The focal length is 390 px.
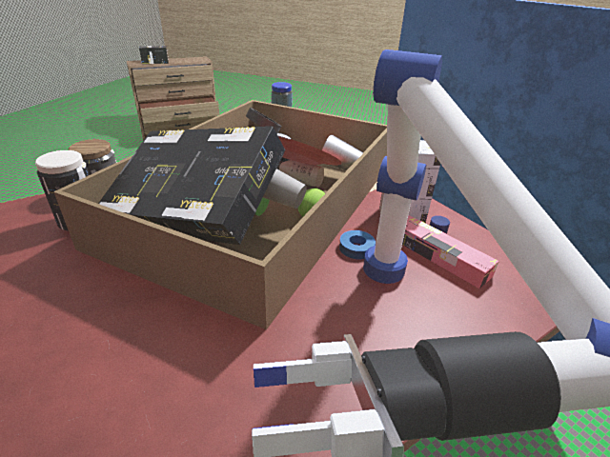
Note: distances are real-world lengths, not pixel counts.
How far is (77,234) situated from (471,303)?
0.671 m

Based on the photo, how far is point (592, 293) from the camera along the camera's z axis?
10.54 inches

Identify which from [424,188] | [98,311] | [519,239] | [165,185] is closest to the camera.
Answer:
[519,239]

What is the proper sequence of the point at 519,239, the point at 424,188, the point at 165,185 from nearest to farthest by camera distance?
the point at 519,239 < the point at 165,185 < the point at 424,188

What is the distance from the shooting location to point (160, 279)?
0.631m

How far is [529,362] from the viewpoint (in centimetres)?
23.0

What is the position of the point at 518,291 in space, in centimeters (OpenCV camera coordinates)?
(35.7, 10.6, 65.5)

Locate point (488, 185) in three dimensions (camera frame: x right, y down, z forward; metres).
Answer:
(0.152, -0.036, 0.325)

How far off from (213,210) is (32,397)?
1.048 ft

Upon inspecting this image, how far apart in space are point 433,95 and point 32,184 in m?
2.617

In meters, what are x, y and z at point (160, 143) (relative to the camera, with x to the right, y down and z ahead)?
(-0.274, -0.162, 0.746)

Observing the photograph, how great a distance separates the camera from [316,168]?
0.901 m

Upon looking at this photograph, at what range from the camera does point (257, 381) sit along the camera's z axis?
26.1cm

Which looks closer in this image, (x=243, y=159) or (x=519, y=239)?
(x=519, y=239)

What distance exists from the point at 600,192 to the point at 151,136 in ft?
3.224

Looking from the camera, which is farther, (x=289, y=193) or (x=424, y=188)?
(x=424, y=188)

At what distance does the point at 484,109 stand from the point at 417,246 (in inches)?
22.07

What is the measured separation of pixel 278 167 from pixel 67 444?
66.8 cm

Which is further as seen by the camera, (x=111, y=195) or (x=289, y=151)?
(x=289, y=151)

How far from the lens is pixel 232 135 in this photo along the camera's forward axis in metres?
0.677

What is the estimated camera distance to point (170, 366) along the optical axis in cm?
51.6

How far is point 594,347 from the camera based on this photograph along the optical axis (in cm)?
24.8

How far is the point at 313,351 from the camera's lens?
272 millimetres
